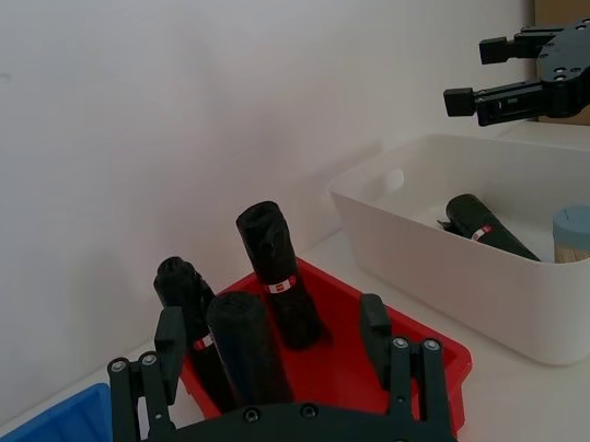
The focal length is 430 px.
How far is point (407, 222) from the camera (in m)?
0.421
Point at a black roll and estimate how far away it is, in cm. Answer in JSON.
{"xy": [241, 327], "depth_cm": 27.4}
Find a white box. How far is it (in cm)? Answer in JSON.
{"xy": [540, 307], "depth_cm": 33.2}
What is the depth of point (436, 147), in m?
0.596
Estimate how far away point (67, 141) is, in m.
0.458
